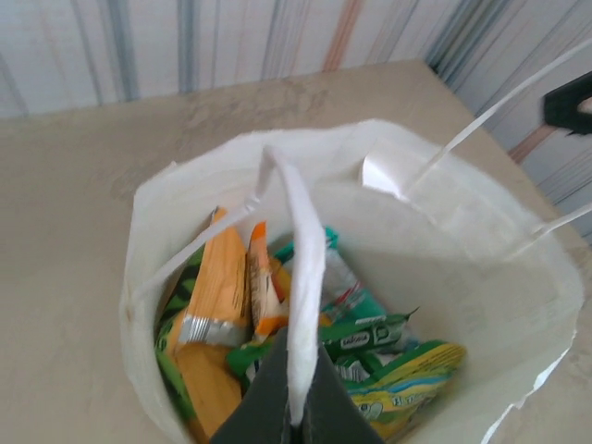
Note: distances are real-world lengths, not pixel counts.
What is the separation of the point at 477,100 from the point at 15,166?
81.2cm

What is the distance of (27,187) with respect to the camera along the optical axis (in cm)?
40.9

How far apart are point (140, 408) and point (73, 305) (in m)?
0.12

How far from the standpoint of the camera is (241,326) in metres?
0.24

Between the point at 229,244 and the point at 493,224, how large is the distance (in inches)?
7.36

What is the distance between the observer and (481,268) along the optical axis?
0.26 metres

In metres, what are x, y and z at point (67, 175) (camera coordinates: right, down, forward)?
(-0.270, -0.053, 0.428)

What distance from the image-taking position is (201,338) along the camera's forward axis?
232 millimetres

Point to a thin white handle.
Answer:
(300, 240)

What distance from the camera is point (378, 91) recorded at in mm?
670

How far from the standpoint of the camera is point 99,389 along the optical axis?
0.33 meters

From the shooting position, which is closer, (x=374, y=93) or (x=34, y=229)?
(x=34, y=229)

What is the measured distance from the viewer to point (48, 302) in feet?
1.16

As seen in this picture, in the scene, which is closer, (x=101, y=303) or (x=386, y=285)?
(x=386, y=285)

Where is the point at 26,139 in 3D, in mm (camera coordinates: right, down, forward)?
(-328, -99, 439)

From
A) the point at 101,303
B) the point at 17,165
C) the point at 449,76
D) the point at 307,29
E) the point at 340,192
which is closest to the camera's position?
the point at 340,192

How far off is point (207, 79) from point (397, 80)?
1.226 feet

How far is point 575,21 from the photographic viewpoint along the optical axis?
57.8 cm
